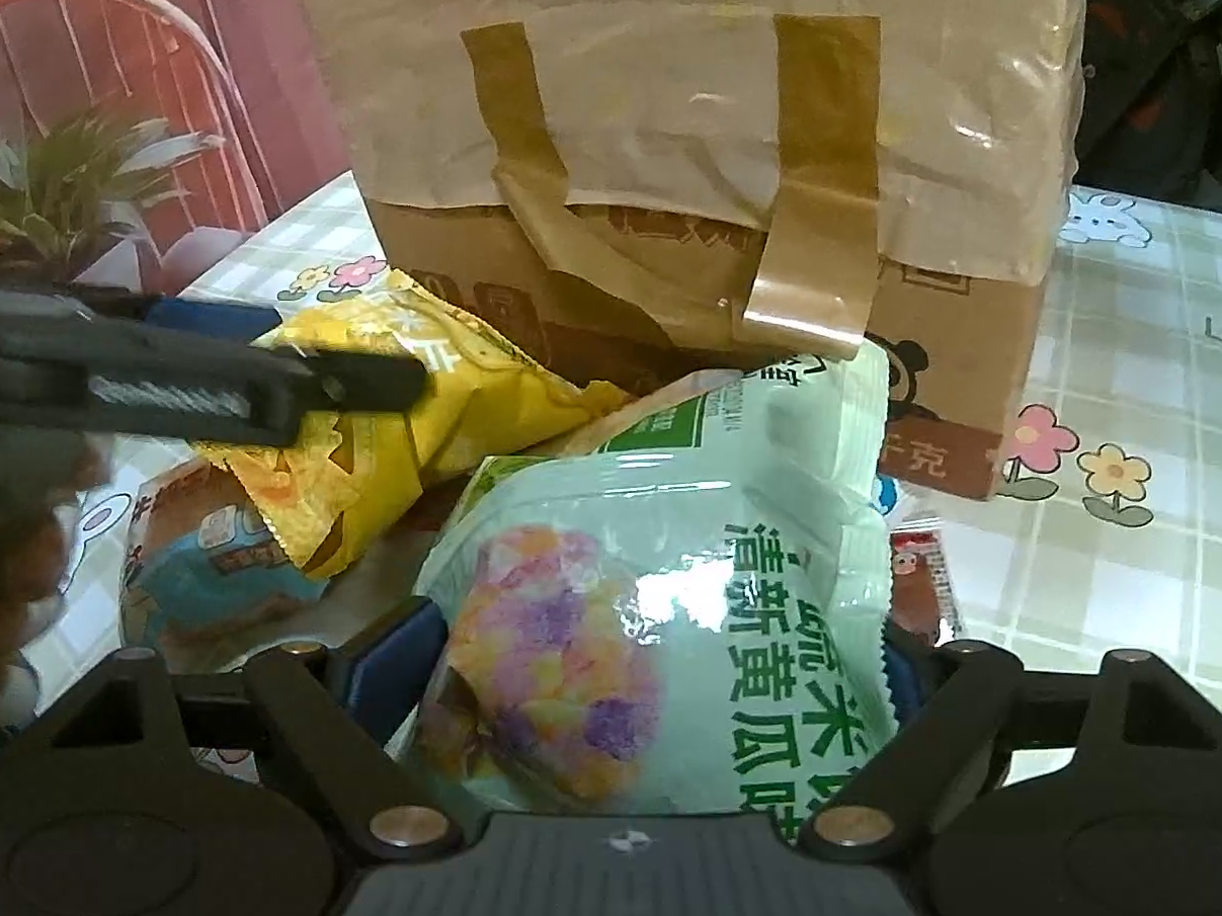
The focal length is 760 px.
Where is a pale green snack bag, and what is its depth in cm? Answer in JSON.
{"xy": [637, 545], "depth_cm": 11.7}
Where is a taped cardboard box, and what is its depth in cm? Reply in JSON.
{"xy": [687, 59], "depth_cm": 19.4}
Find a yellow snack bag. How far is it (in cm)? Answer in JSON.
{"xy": [475, 403], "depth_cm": 24.9}
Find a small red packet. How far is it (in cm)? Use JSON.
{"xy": [920, 575], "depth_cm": 23.2}
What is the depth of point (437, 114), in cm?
25.9
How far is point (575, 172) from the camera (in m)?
0.24
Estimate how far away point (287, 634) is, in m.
0.26
